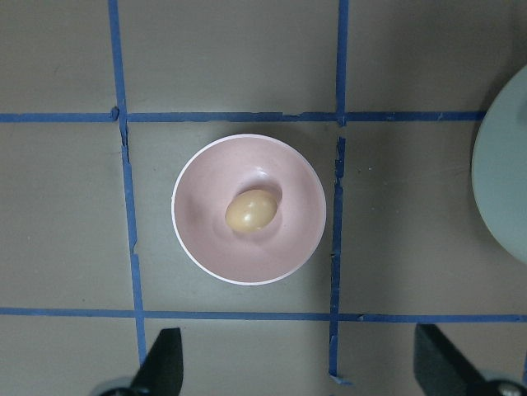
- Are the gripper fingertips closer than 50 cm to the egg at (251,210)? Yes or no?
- Yes.
